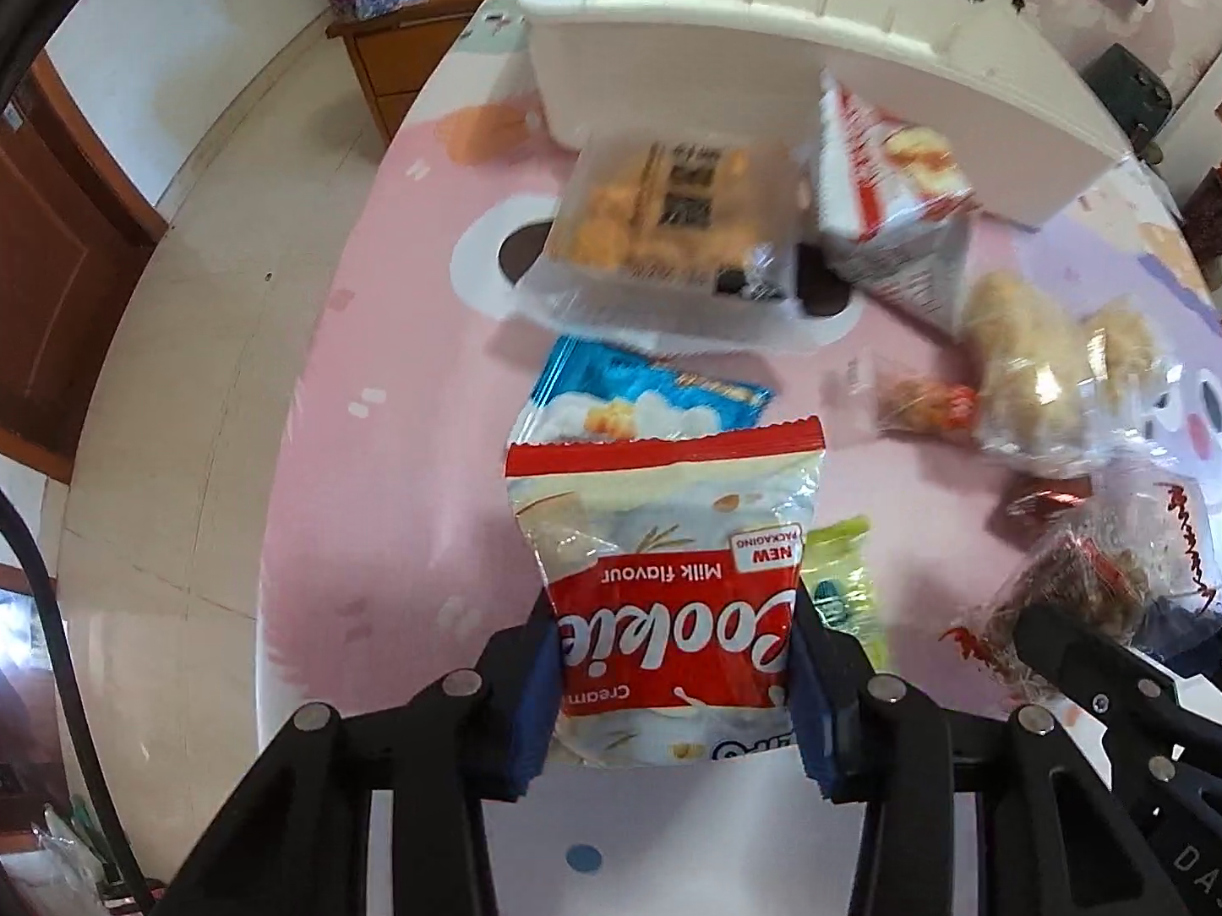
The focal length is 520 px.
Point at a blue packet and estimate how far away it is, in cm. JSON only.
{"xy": [646, 392], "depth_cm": 16.3}
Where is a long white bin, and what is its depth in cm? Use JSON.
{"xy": [755, 79], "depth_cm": 16.8}
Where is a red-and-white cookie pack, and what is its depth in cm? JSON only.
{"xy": [671, 561], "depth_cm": 10.0}
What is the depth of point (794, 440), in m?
0.104
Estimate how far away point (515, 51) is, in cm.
25.4
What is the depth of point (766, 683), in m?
0.098
